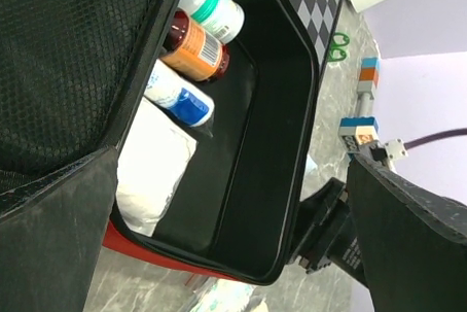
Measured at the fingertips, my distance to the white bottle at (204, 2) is 22 cm.
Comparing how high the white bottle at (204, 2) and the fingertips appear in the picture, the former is higher.
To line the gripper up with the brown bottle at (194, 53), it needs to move 4 cm to the left.
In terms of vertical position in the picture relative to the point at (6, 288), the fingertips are further up.
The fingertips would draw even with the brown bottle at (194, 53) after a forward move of 17 cm.
